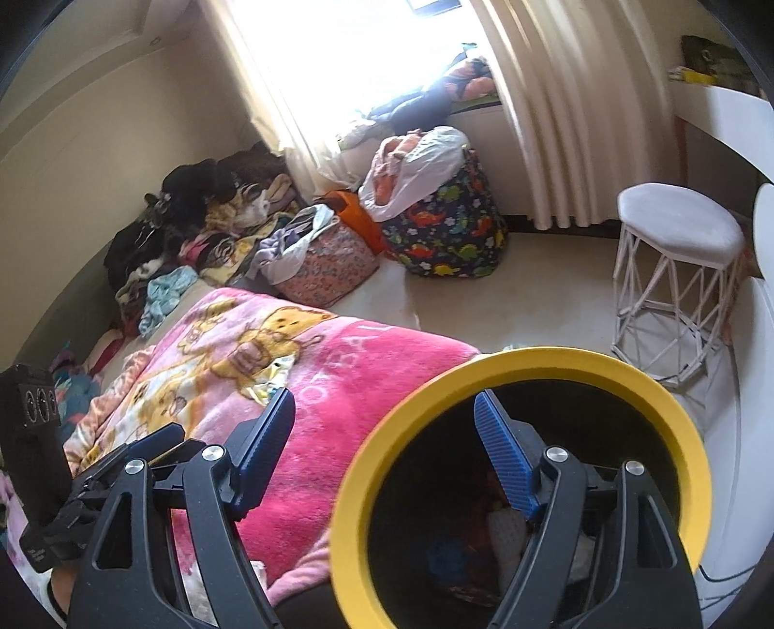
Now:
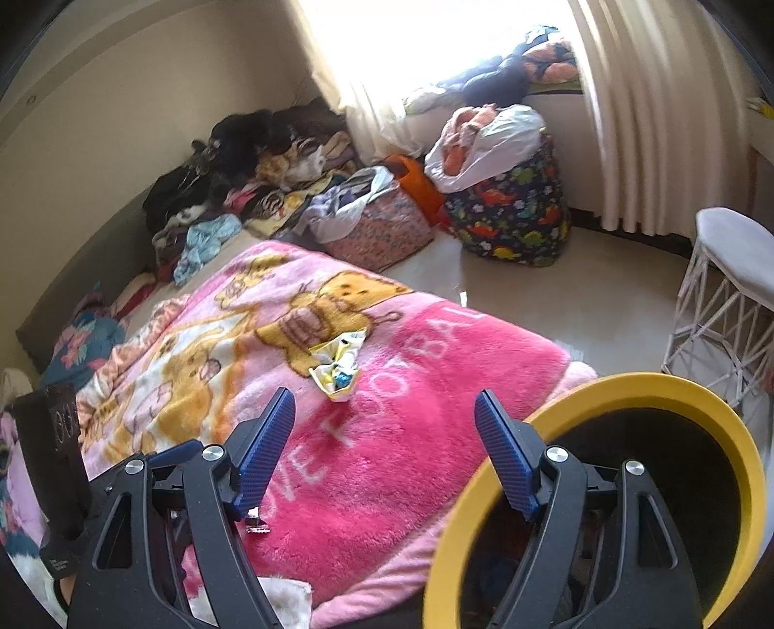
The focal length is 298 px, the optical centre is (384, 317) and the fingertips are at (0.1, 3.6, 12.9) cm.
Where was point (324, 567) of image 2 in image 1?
[272, 546]
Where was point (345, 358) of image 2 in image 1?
[277, 378]
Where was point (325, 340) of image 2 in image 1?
[264, 367]
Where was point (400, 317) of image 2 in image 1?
[322, 339]
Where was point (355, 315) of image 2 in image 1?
[288, 343]
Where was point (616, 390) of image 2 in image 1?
[504, 365]
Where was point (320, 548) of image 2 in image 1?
[266, 530]
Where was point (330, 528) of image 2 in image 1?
[273, 512]
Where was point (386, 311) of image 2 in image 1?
[312, 336]
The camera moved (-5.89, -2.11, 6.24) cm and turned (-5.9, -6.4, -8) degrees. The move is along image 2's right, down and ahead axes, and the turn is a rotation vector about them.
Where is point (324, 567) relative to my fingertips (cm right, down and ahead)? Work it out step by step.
Match in image 1: (272, 546)
Lens distortion: too large to triangulate
Depth ≈ 16.5 cm
Right of the camera ≈ -4.7 cm
Down from the camera ≈ 19.3 cm
Offset = (right, down, depth) - fingertips = (-4.7, 19.3, 16.5) - (0.1, 3.6, 12.9) = (-4.8, 15.7, 3.6) cm
Is that point where the fingertips would close? no
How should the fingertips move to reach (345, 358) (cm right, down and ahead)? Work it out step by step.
Match in image 1: (277, 378)
Lens distortion: too large to triangulate
Depth ≈ 30.6 cm
Right of the camera = (x - centre x) * depth / focal length = (345 - 384) * 30.6 / 298 = -4.0 cm
Down from the camera = (y - centre y) * depth / focal length = (358 - 317) * 30.6 / 298 = 4.2 cm
Offset = (right, down, depth) - fingertips = (-4.0, 4.2, 30.6) - (0.1, 3.6, 12.9) = (-4.1, 0.6, 17.7) cm
Is that point where the fingertips would close? no
